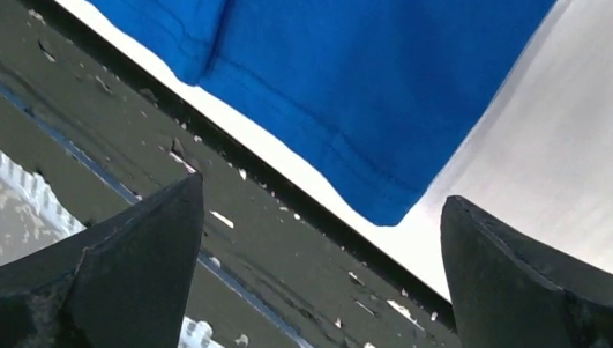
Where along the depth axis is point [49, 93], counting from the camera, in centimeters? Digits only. 27.3
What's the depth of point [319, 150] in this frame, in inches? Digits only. 7.6
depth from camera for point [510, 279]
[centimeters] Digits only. 9.2
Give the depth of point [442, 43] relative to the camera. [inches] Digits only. 6.1
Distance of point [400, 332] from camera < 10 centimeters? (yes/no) No
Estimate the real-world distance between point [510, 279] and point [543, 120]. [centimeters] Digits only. 7.8
